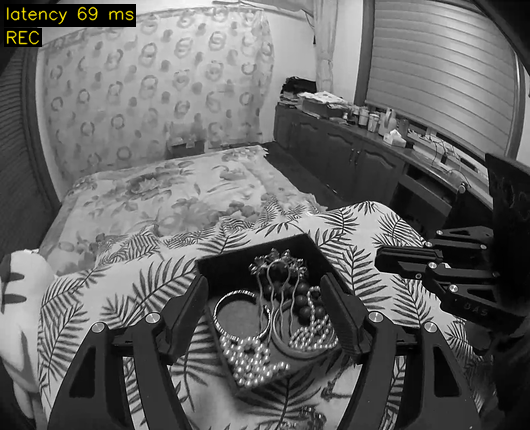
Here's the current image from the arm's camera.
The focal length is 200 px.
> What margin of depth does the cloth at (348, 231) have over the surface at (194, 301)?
22.7 centimetres
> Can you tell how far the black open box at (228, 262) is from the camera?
20.2 centimetres
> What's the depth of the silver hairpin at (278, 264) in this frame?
21.7 centimetres
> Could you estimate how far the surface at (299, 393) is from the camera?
14.1 centimetres
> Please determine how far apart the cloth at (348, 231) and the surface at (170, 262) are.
27.6 centimetres
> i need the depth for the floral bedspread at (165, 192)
89.1 centimetres
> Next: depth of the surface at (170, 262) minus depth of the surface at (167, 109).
-125.7 centimetres
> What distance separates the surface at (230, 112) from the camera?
177.2 centimetres
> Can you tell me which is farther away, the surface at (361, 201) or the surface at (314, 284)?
the surface at (361, 201)
